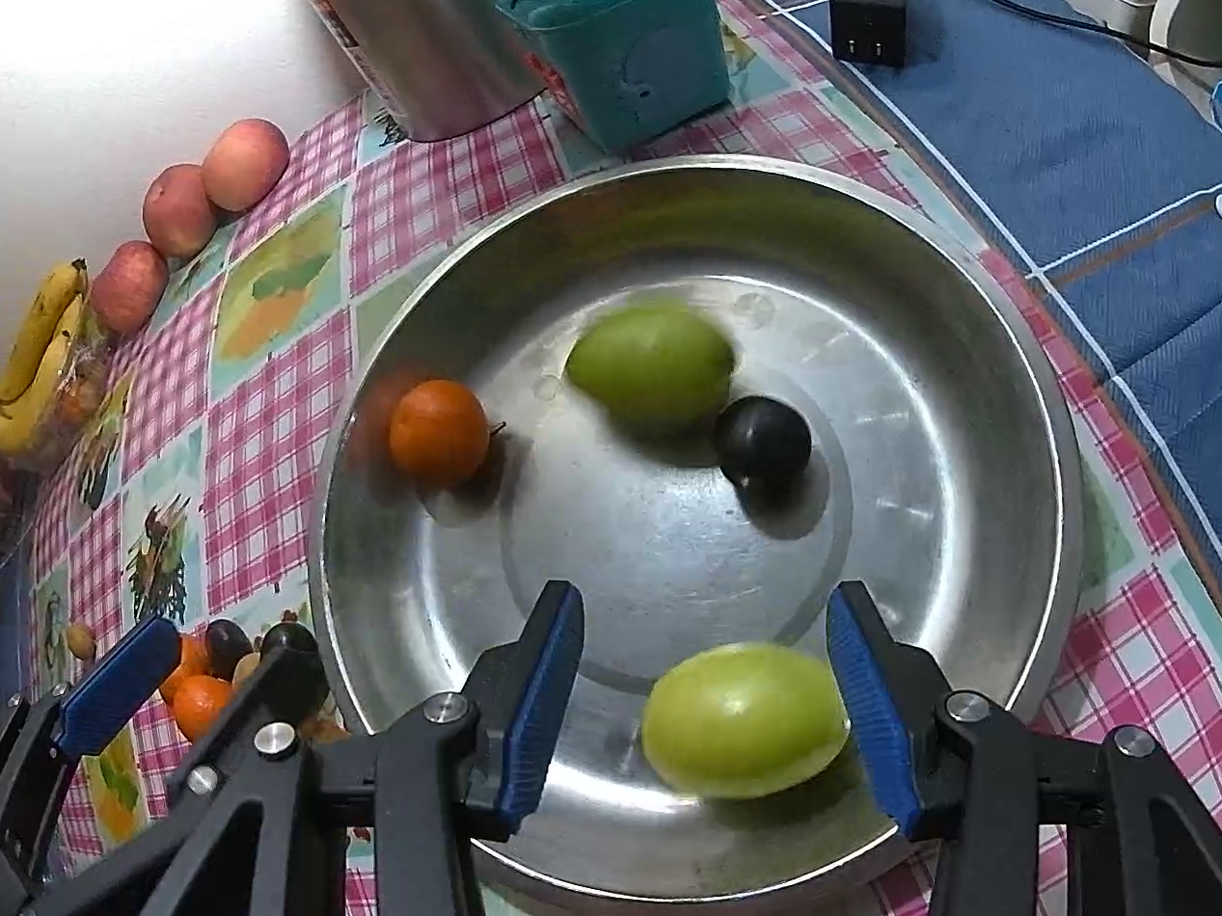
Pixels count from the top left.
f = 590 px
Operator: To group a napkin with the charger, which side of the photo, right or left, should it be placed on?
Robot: right
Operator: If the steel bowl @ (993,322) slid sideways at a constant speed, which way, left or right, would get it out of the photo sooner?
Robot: right
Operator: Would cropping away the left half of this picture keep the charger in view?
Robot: yes
